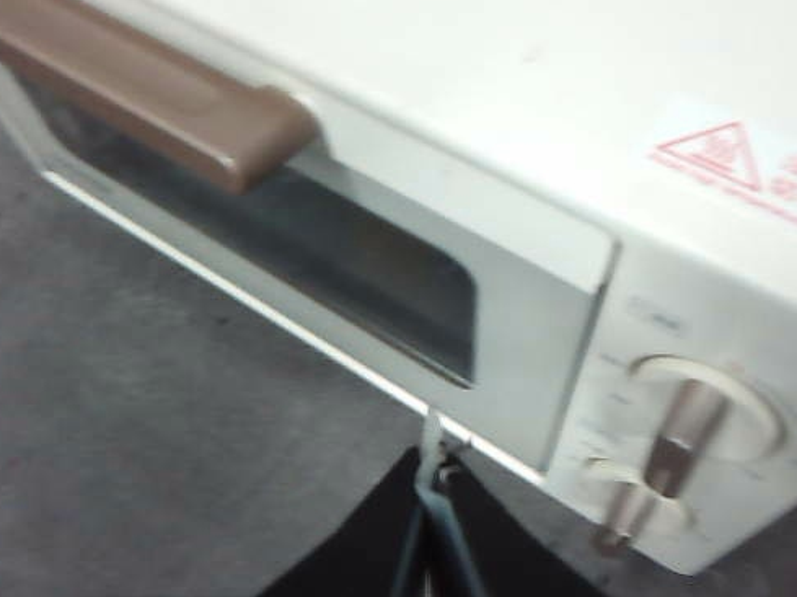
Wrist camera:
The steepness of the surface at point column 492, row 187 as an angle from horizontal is 88 deg.
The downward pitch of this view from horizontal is 59 deg.
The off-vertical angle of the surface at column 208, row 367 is 90 deg.
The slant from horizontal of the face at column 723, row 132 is 1 deg.
